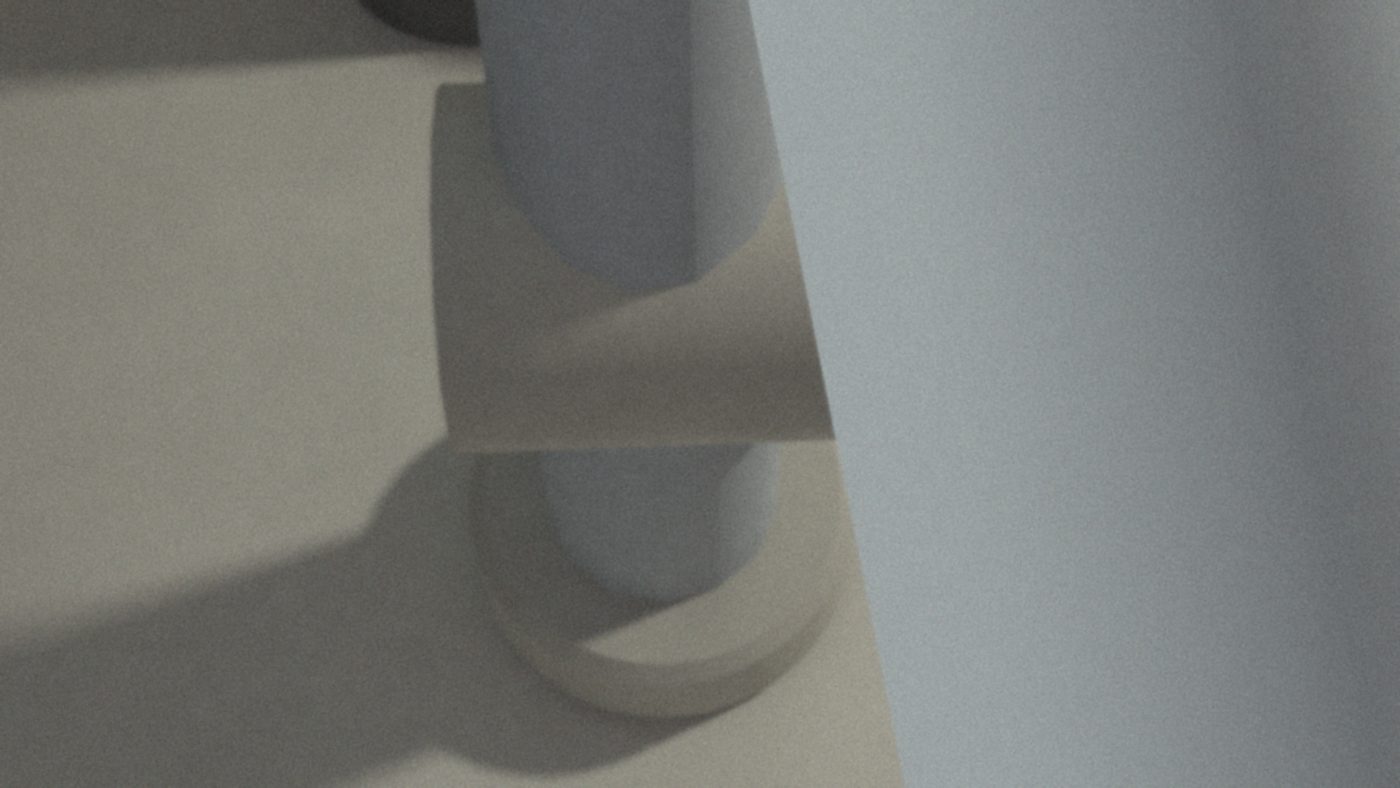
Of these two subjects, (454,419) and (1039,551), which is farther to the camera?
(454,419)

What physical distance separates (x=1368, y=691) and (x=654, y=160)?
25.6 cm

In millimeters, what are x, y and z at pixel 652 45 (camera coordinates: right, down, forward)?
(-8, -56, 376)

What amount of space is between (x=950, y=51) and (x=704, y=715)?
1.452 ft

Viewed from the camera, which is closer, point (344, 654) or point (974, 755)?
point (974, 755)

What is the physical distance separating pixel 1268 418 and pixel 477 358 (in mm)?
287

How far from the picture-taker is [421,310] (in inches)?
24.84

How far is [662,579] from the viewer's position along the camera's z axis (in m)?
0.546

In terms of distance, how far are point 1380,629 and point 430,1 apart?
0.519 metres

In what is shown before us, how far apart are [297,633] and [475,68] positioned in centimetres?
17.1

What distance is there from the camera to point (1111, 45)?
151 millimetres

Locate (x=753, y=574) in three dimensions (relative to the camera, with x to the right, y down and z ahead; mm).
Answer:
(13, 43, 563)

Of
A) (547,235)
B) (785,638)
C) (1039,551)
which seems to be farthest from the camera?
(785,638)

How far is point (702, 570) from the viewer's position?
547 millimetres

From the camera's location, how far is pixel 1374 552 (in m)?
0.153

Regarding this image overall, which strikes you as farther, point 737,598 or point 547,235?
point 737,598

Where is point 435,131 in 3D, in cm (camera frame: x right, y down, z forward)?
(-4.9, -4.8, 43.0)

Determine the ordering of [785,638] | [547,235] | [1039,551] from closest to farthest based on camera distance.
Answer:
[1039,551], [547,235], [785,638]

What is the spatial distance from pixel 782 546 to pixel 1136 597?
1.351ft

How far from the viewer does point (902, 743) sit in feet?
0.579

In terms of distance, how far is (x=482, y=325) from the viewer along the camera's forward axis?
42.4cm

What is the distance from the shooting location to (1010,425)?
0.517ft

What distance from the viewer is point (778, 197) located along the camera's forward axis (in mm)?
423
